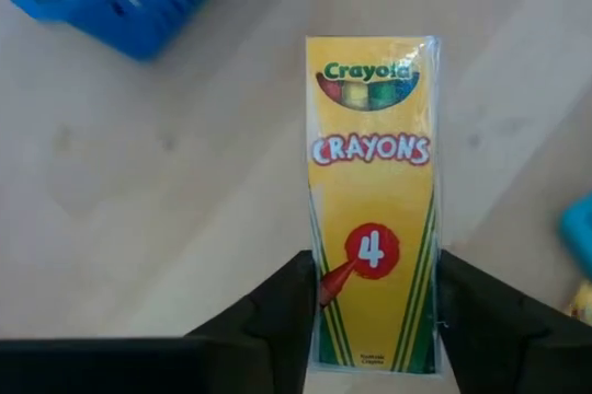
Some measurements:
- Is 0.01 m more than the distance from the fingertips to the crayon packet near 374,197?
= No.
